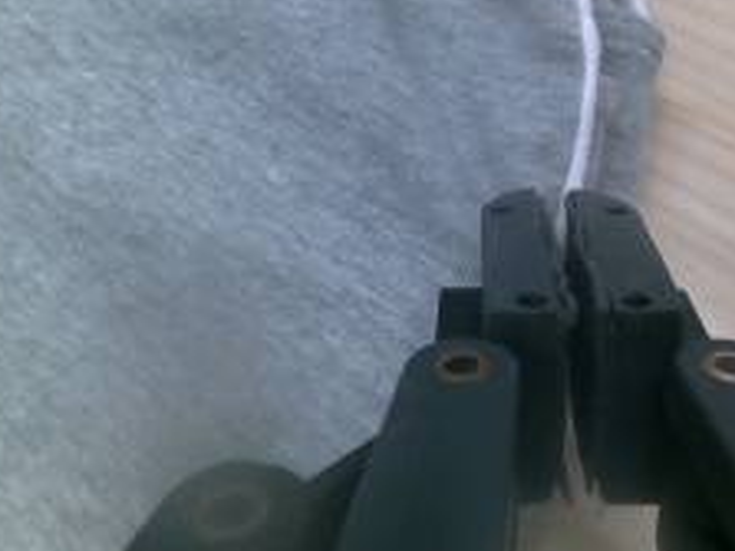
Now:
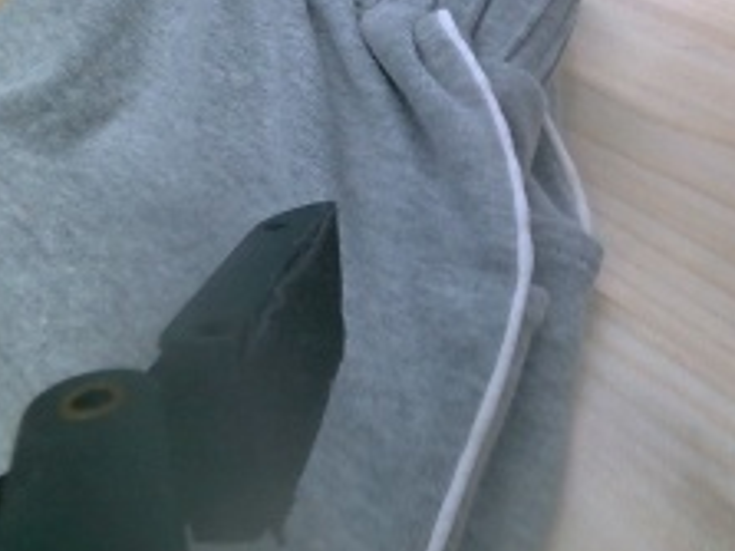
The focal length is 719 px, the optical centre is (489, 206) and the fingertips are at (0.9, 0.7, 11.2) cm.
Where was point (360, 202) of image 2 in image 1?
[398, 4]
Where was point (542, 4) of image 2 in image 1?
out of view
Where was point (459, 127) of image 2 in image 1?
out of view
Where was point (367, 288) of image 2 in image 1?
[419, 89]
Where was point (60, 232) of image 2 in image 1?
[76, 40]
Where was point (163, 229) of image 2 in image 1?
[187, 40]
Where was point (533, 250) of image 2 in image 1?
[598, 36]
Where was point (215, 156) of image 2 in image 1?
out of view
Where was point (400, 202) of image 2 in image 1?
[450, 1]
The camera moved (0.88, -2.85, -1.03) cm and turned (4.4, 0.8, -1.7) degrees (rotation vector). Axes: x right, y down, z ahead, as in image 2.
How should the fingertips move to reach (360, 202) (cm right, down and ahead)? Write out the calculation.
Match in image 1: (398, 4)
Lens distortion: small
Without the rotation = (398, 4) rotated by (-4.4, -0.8, 1.7) degrees = (395, 59)
Shift in y = 59 − 202 = -143 px
Pixels from centre = 59 − 206 = -147 px
Depth = (focal length × move down − pixels from centre × move ahead) / shift = (719 × (-2.85) − (-147) × (-1.03)) / (-143) = (-2049.15 − 151.41) / (-143) = -2200.56 / (-143) = 15.4 cm
Right of the camera = (x − centre x) × depth / focal length = (360 − 489) × 15.4 / 719 = -2.8 cm
Down from the camera = (y − centre y) × depth / focal length = (202 − 206) × 15.4 / 719 = -0.1 cm
From the fingertips = (right, down, depth) − fingertips = (-2.8, -0.1, 15.4) − (0.9, 0.7, 11.2) = (-3.7, -0.8, 4.2) cm
If I closed now, would that point be between the fingertips? no
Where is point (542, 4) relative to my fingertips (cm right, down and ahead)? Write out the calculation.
Match in image 1: out of view, so can't triangulate
Depth by eye ≈ 16.8 cm
Right of the camera = (x − centre x) × depth / focal length = (542 − 489) × 16.8 / 719 = 1.2 cm
Down from the camera = (y − centre y) × depth / focal length = (4 − 206) × 16.8 / 719 = -4.7 cm
From the fingertips = (right, down, depth) − fingertips = (1.2, -4.7, 16.8) − (0.9, 0.7, 11.2) = (0.3, -5.4, 5.6) cm
If I closed now, would that point be between the fingertips? no
